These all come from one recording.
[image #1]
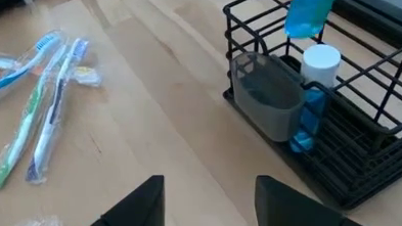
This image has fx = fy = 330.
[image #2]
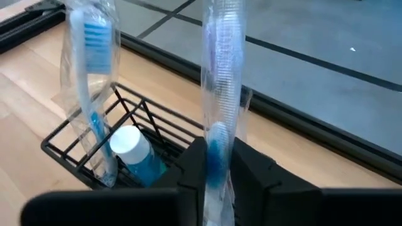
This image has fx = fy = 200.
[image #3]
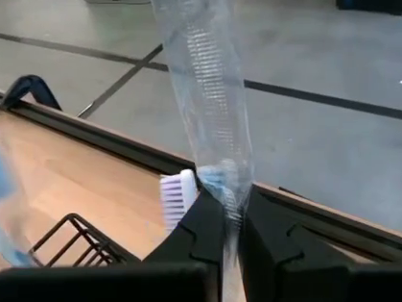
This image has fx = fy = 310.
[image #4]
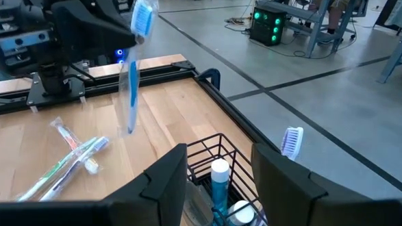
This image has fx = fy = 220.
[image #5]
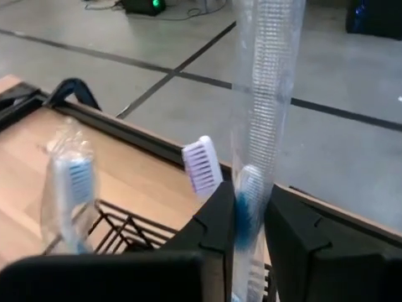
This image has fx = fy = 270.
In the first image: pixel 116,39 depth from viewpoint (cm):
42.1
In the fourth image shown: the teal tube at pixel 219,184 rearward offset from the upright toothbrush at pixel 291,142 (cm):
5.5
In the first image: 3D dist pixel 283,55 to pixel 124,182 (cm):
21.6
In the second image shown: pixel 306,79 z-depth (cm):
142.6
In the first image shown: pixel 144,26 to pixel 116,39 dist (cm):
3.9
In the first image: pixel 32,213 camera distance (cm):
27.0
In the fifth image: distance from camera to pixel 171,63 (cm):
232.7
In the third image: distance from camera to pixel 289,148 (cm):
148.1
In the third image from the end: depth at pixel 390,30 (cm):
205.5
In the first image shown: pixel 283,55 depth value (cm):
36.8
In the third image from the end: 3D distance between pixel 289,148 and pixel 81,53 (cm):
181.4
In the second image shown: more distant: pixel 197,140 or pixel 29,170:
pixel 29,170
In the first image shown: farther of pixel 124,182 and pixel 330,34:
pixel 330,34
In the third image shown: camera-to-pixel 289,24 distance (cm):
229.4
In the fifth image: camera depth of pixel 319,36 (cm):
228.3
